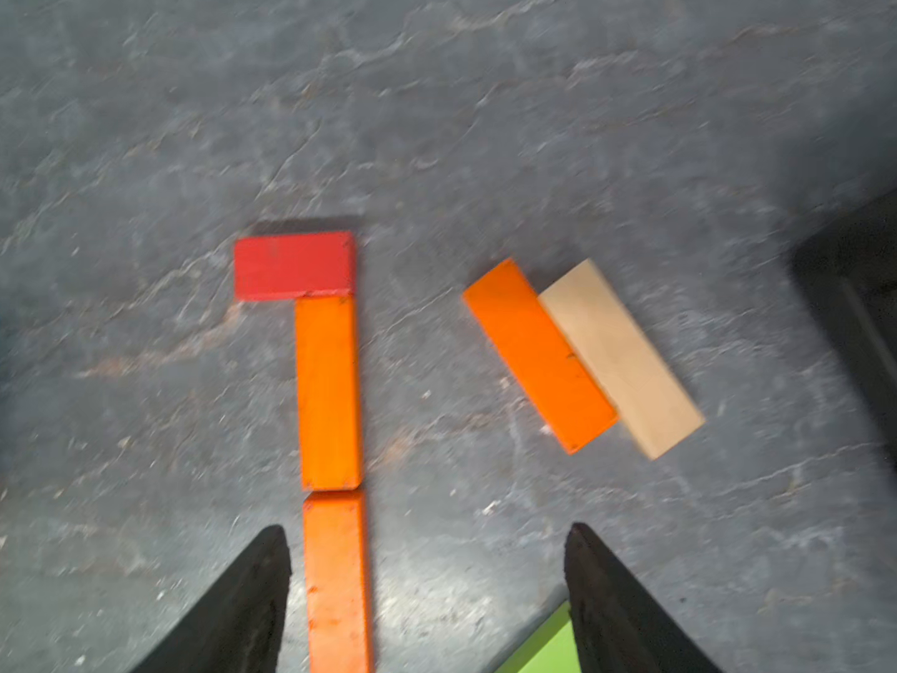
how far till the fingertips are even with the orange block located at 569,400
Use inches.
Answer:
Still 4.1 in.
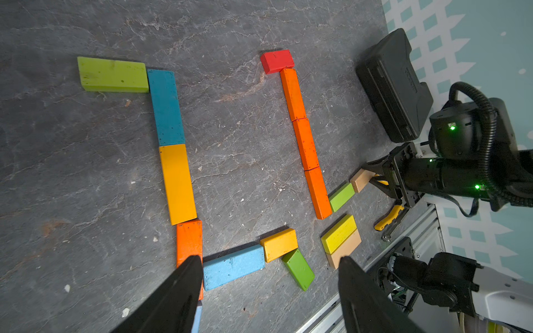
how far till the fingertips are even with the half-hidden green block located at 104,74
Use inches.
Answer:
Still 6.3 in.
